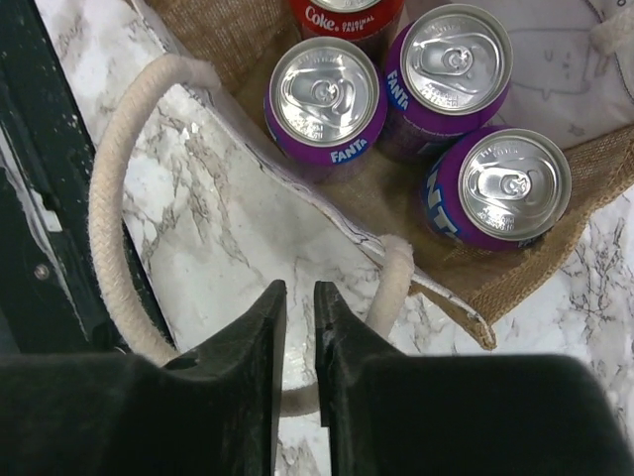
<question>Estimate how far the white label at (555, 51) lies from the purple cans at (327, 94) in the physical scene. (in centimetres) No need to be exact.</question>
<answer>approx. 12 cm</answer>
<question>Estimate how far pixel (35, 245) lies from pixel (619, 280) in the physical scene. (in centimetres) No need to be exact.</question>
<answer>approx. 47 cm</answer>
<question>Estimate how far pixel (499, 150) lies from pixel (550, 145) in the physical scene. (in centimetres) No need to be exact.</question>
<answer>approx. 2 cm</answer>
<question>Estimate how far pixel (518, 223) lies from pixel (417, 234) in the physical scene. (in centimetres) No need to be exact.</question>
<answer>approx. 12 cm</answer>
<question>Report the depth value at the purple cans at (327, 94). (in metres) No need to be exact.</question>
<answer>approx. 0.19 m</answer>
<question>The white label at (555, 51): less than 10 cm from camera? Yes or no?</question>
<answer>no</answer>
